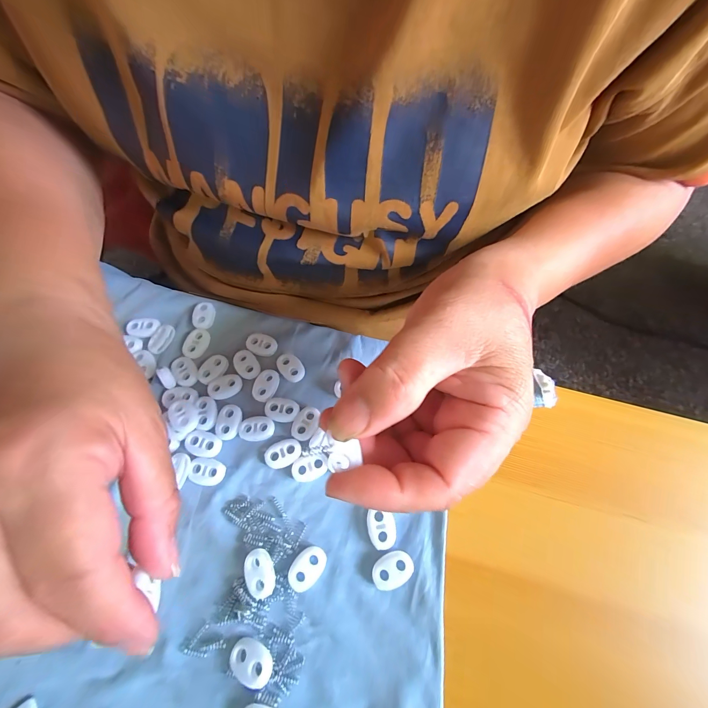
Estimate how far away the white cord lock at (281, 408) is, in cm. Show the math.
Endpoints: (264, 410), (299, 410)
True size: about 2.3 cm
Apparent size = 299 - 264 = 35 px
Focal length: about 320 px
Depth = focal length * true size / apparent size = 320 * 2.3 / 35 = 21.0 cm
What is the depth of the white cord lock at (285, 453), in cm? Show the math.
Endpoints: (264, 454), (301, 454)
True size: about 2.3 cm
Apparent size = 301 - 264 = 37 px
Depth = focal length * true size / apparent size = 320 * 2.3 / 37 = 19.9 cm
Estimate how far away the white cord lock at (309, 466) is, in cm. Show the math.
Endpoints: (290, 468), (327, 468)
True size: about 2.2 cm
Apparent size = 327 - 290 = 37 px
Depth = focal length * true size / apparent size = 320 * 2.2 / 37 = 19.0 cm
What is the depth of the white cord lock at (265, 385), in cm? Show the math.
Endpoints: (265, 369), (265, 402)
True size: about 2.2 cm
Apparent size = 402 - 369 = 33 px
Depth = focal length * true size / apparent size = 320 * 2.2 / 33 = 21.3 cm
